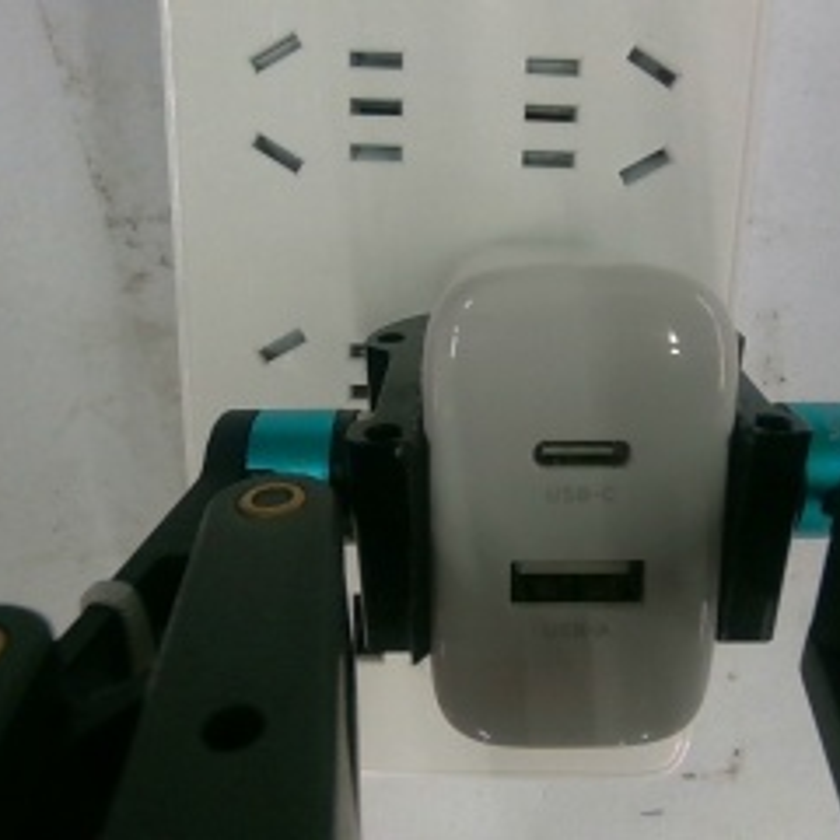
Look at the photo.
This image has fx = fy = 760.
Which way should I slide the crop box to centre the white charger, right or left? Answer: Right
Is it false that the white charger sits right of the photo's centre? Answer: No
